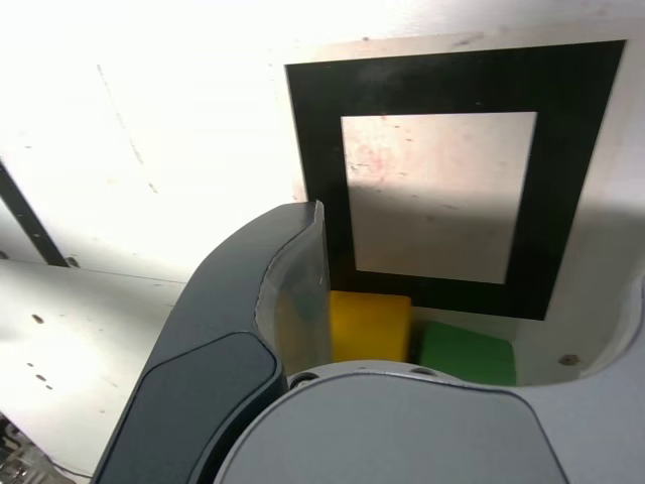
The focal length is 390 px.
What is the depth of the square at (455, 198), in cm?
14.1
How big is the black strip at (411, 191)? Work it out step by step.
Actual span ~ 9.6 cm
Edges: (310, 199), (583, 179)
Span in pixels = sqrt((583 - 310)**2 + (199 - 179)**2) = 274 px
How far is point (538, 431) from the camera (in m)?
0.05
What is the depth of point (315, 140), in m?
0.15
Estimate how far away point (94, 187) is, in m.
0.20
